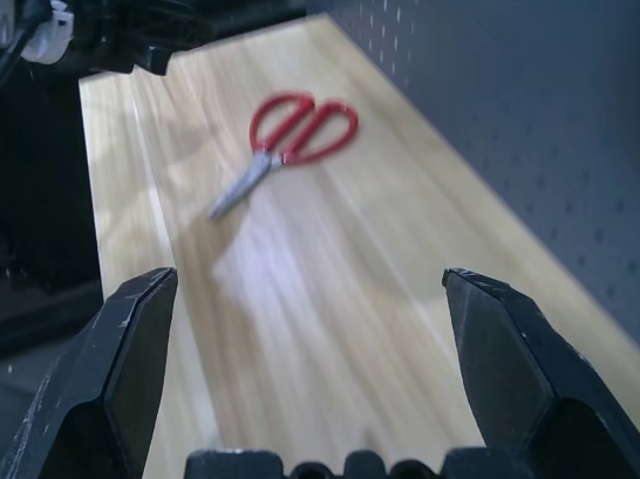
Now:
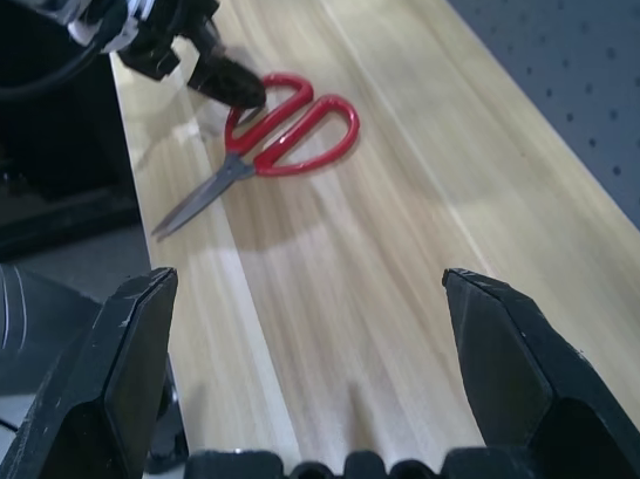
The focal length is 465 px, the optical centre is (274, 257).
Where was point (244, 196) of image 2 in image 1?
[211, 300]
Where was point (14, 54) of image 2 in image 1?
[17, 160]
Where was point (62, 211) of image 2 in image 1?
[61, 304]
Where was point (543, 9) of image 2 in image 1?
[490, 109]
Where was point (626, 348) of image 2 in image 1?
hidden
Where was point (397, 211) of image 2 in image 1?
[364, 309]
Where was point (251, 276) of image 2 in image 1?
[215, 385]
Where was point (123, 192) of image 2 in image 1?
hidden
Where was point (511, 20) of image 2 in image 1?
[464, 118]
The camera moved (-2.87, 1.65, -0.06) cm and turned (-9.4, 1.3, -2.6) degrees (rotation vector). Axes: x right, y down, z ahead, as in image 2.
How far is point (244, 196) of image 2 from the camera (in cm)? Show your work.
Same point in image 1: (211, 300)
Lens distortion: small
Corrected for the turn = (211, 300) rotated by (9.4, -1.3, 2.6) degrees = (200, 220)
Parallax in x = 200 − 244 = -44 px
Pixels from centre = 200 − 274 = -74 px
Depth = (focal length × move right − pixels from centre × move ahead) ÷ parallax = (465 × (-2.87) − (-74) × (-0.06)) ÷ (-44) = (-1334.55 − 4.44) ÷ (-44) = -1338.99 ÷ (-44) = 30.4 cm
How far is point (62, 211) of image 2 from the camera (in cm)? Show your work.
Same point in image 1: (61, 304)
Lens distortion: small
Corrected for the turn = (61, 304) rotated by (9.4, -1.3, 2.6) degrees = (48, 218)
Parallax in x = 48 − 62 = -14 px
Pixels from centre = 48 − 274 = -226 px
Depth = (focal length × move right − pixels from centre × move ahead) ÷ parallax = (465 × (-2.87) − (-226) × (-0.06)) ÷ (-14) = (-1334.55 − 13.56) ÷ (-14) = -1348.11 ÷ (-14) = 96.3 cm
